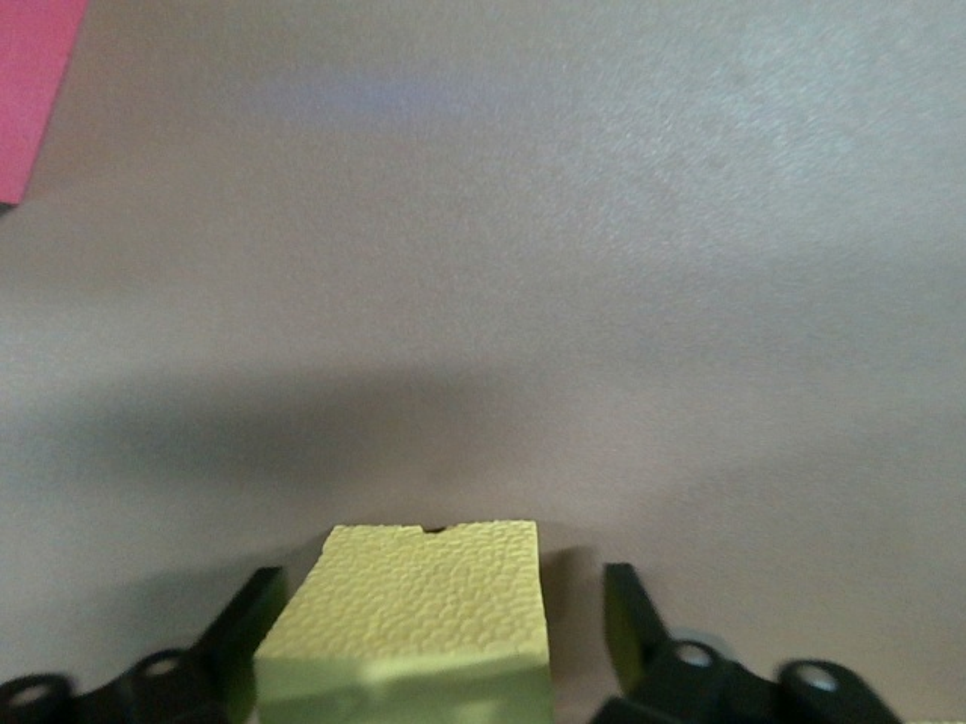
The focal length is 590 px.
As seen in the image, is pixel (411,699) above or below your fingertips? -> Below
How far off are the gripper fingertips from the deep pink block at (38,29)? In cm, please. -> ~17.1 cm
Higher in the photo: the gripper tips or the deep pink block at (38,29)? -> The deep pink block at (38,29)
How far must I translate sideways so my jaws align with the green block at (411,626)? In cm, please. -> Left by 0.5 cm
